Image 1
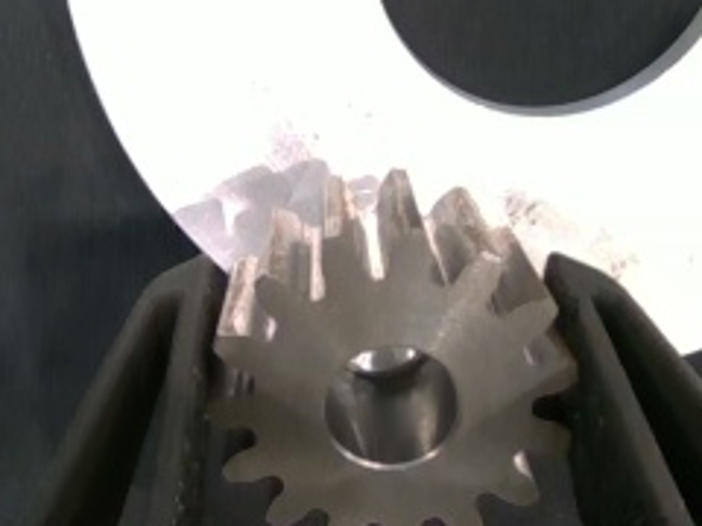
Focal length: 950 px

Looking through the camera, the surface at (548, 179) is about 5.7in away.
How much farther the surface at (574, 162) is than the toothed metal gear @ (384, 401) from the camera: 1.1in.
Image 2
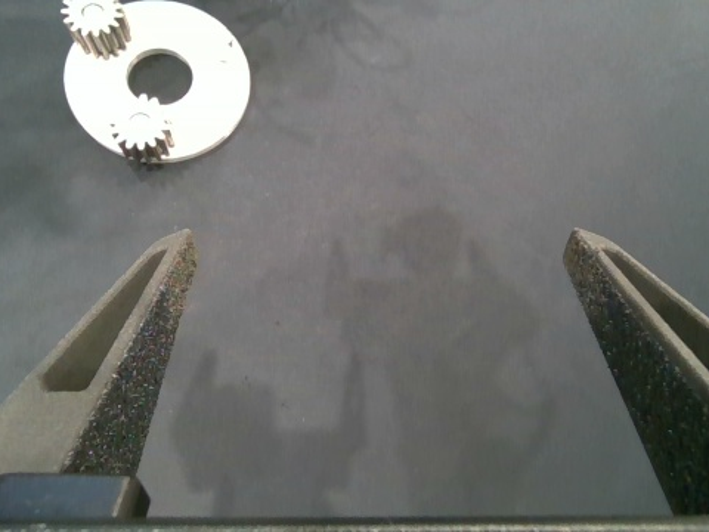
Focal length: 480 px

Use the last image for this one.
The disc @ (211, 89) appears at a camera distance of 14.6in.
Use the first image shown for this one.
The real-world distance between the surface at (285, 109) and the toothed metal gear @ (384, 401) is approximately 1.9in.
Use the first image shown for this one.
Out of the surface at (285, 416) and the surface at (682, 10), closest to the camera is the surface at (285, 416).
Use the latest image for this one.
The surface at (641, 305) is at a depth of 3.8in.
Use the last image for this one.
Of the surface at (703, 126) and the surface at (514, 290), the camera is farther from the surface at (703, 126).
